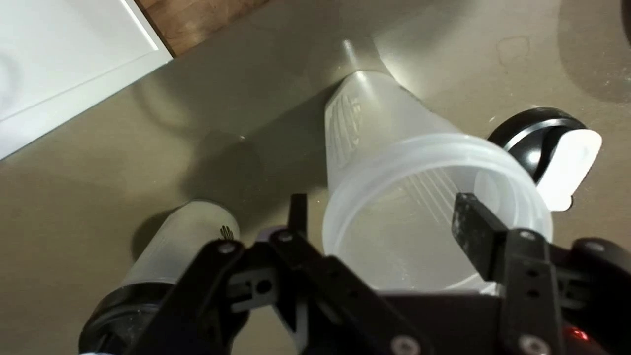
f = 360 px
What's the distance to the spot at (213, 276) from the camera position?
0.100 m
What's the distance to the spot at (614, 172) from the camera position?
0.346 m
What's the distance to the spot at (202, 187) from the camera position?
0.332 m
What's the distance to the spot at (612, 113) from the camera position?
0.317 m
